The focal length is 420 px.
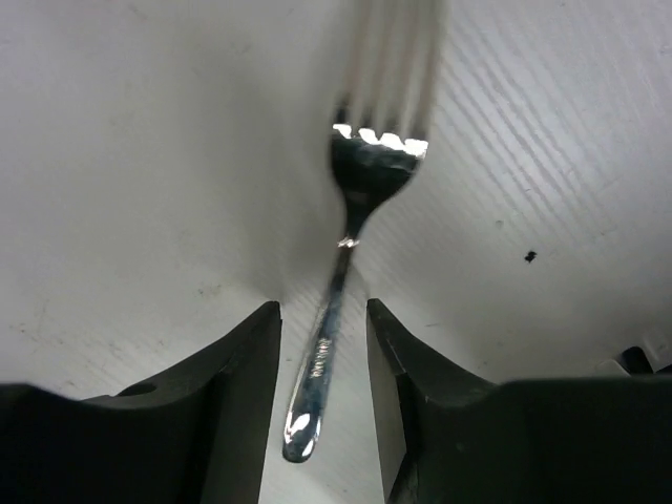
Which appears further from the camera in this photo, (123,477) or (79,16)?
(79,16)

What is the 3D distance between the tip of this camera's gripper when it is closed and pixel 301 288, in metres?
0.011

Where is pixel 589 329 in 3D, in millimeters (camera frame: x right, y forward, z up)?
(97, 159, -29)

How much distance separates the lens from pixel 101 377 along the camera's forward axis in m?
0.171

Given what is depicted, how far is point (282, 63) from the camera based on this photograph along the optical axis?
121 millimetres

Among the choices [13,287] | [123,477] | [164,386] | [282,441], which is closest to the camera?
[123,477]

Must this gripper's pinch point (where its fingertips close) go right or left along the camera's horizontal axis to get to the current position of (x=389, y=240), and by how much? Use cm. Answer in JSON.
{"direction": "right", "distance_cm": 2.3}

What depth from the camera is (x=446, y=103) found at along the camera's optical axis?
0.125 m

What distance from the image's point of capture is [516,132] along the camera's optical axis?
0.129 meters

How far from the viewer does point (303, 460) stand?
18.9 cm

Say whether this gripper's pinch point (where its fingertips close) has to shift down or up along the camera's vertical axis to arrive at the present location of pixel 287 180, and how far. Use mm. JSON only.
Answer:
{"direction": "up", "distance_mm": 44}

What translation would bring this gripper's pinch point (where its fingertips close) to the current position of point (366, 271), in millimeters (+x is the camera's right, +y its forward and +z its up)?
(16, 0, 13)

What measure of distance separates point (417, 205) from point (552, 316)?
70 mm

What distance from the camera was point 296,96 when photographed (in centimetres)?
12.5

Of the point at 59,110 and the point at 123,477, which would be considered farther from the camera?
the point at 59,110

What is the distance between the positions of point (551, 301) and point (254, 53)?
0.438 ft

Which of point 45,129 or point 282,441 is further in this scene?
point 282,441

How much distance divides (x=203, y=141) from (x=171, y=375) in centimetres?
7.7

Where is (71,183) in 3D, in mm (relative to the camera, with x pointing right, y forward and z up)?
(-88, 136, 24)

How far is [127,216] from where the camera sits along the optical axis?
0.463 ft

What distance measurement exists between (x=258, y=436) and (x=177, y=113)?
9.7 cm

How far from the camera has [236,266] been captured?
0.149 meters

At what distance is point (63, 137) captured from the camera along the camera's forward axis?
13.0 centimetres

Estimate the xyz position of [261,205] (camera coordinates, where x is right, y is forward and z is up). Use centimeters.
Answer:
(-2.5, 13.9, 1.7)

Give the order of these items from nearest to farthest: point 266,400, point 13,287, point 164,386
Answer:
point 164,386 < point 266,400 < point 13,287

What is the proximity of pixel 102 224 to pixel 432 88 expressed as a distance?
0.386 feet
